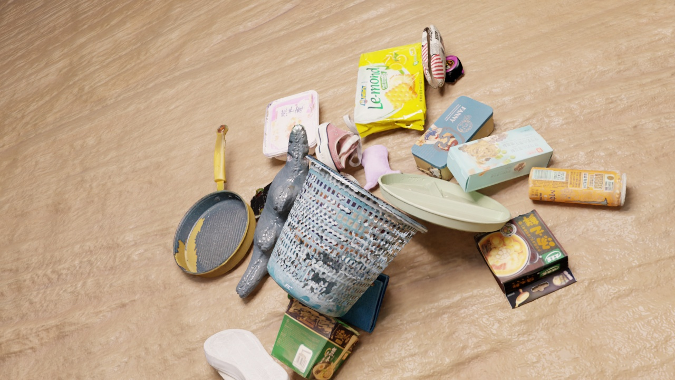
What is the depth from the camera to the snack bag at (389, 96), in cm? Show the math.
Edges: (390, 48), (390, 129)
Actual size across the line of sight ≈ 18.3 cm
Apparent size = 129 - 48 = 81 px
Focal length ≈ 480 px
Depth = focal length × actual size / apparent size = 480 × 18.3 / 81 = 108.4 cm
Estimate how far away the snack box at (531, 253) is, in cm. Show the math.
Edges: (511, 219), (546, 294)
Actual size across the line of sight ≈ 13.7 cm
Apparent size = √((546 - 511)² + (294 - 219)²) = 83 px
Depth = focal length × actual size / apparent size = 480 × 13.7 / 83 = 79.2 cm
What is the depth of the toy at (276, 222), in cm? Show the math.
Edges: (305, 132), (241, 298)
Actual size across the line of sight ≈ 35.0 cm
Apparent size = √((305 - 241)² + (298 - 132)²) = 178 px
Depth = focal length × actual size / apparent size = 480 × 35.0 / 178 = 94.4 cm
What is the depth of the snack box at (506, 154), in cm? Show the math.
Edges: (450, 172), (548, 144)
Actual size across the line of sight ≈ 18.5 cm
Apparent size = √((548 - 450)² + (172 - 144)²) = 102 px
Depth = focal length × actual size / apparent size = 480 × 18.5 / 102 = 87.1 cm
